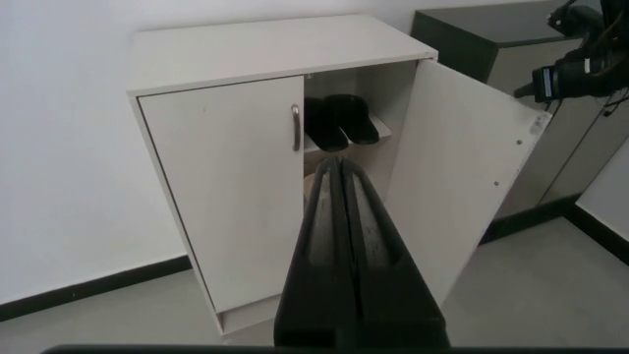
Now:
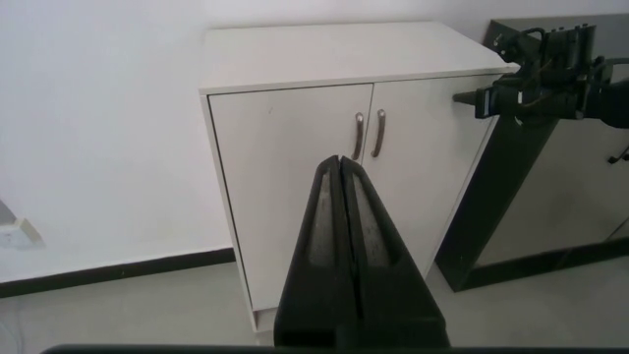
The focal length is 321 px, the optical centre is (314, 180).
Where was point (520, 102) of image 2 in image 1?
moved
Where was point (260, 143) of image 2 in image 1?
[200, 142]
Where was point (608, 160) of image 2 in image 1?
hidden
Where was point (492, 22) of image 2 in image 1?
[417, 12]
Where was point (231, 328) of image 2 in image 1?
[196, 335]
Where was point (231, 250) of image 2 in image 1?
[186, 257]
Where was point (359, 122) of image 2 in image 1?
[295, 114]
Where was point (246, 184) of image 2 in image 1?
[190, 185]
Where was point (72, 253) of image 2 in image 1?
[9, 281]
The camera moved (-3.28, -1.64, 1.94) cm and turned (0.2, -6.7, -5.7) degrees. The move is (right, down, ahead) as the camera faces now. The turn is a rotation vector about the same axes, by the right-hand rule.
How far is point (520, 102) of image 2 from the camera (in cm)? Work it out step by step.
In image 1: it moved, so can't triangulate
Depth: about 48.7 cm
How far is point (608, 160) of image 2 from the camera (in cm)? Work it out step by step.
In image 1: hidden, so can't triangulate
Depth: about 89.1 cm
